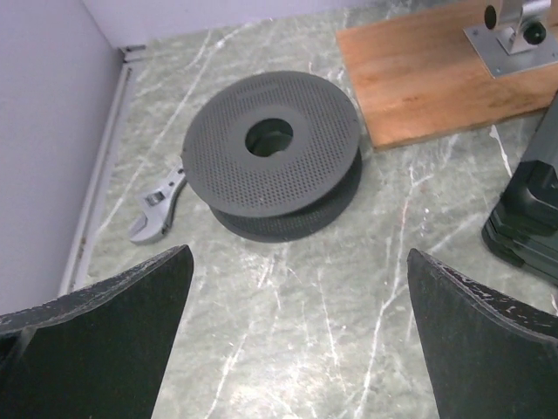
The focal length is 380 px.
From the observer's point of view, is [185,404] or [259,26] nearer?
[185,404]

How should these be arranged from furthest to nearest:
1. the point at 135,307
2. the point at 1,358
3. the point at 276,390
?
the point at 276,390
the point at 135,307
the point at 1,358

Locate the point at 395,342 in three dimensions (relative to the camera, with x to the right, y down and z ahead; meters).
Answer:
(0.112, 0.128, 0.350)

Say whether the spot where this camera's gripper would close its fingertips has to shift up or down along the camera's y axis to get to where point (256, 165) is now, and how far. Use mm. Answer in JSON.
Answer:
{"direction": "up", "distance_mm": 65}

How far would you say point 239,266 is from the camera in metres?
0.426

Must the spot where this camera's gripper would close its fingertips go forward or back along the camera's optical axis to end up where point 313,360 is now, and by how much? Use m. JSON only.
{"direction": "forward", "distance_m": 0.212}

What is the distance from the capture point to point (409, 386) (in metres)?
0.330

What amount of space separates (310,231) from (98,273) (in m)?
0.258

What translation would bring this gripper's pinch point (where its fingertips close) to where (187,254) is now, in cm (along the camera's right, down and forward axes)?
(-4.3, -0.1, 0.1)

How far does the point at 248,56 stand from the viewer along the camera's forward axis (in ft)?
1.940

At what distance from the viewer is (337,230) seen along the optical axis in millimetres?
419

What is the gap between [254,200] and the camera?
0.383 metres

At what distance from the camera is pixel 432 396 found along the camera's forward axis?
322 mm

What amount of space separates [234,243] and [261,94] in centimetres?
17.9

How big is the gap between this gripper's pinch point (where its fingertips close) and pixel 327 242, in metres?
0.271

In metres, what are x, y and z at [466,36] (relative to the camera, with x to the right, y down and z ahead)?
(0.258, -0.238, 0.493)

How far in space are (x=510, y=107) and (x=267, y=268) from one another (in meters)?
0.348

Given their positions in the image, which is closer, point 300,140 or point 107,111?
point 300,140

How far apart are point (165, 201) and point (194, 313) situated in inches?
5.80

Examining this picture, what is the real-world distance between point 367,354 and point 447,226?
0.160 m

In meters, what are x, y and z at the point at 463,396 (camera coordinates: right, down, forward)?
(0.047, 0.047, 0.090)

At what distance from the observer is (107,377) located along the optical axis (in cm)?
9.3

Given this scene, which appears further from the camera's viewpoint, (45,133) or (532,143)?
(45,133)

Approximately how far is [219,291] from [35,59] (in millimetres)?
390

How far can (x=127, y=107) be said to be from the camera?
61.4 centimetres

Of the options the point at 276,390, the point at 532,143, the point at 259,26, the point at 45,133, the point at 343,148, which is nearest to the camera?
the point at 532,143

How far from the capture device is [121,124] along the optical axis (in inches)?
23.62
